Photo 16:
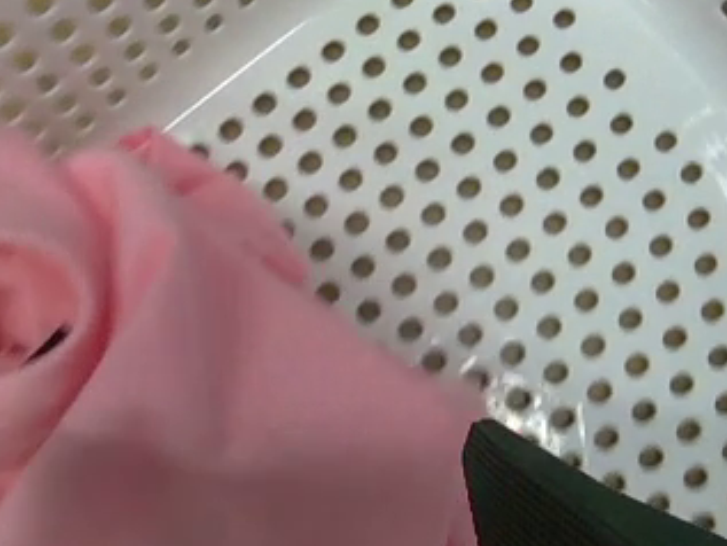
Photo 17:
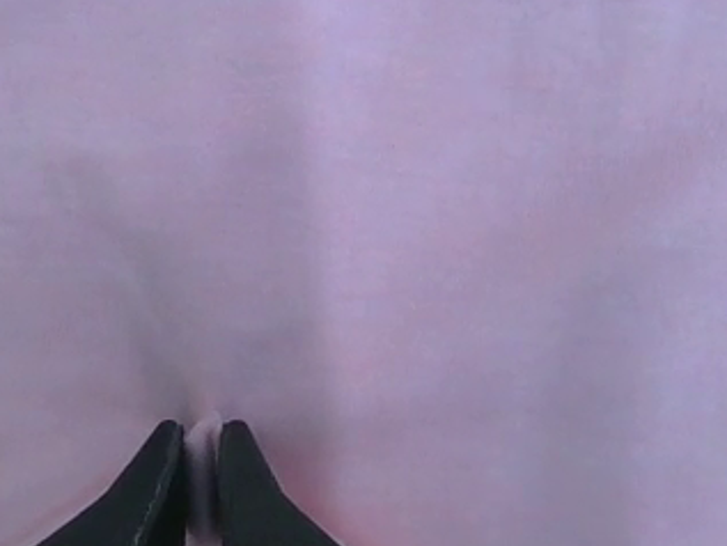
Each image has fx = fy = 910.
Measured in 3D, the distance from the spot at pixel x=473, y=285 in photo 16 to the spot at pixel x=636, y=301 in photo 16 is forty-five millimetres.
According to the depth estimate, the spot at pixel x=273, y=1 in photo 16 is two hundred sixty millimetres from the camera.
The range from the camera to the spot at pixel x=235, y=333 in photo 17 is one hundred fifty-four millimetres.
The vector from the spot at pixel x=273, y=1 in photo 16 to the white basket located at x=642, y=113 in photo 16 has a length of one hundred nine millimetres.
